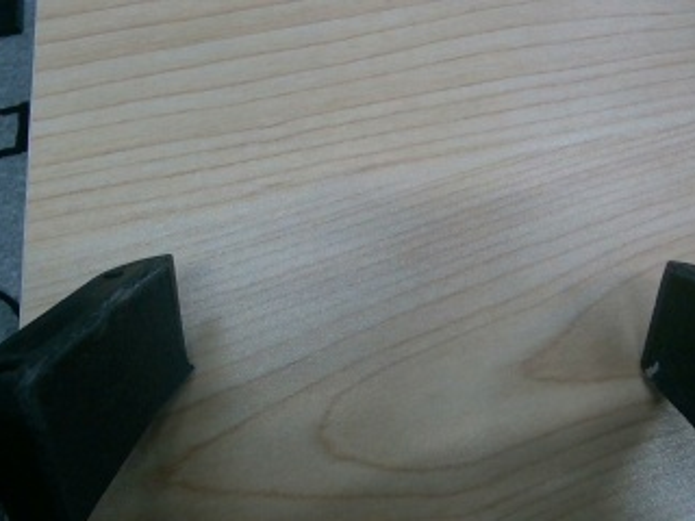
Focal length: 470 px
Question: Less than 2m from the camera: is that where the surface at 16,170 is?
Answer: yes

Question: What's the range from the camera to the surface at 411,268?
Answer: 10.5cm

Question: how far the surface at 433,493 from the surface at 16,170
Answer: 109.1cm

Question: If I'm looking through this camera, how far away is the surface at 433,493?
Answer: 8.6cm

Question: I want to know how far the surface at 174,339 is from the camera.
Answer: 8.2cm

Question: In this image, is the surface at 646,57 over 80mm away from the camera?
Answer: yes

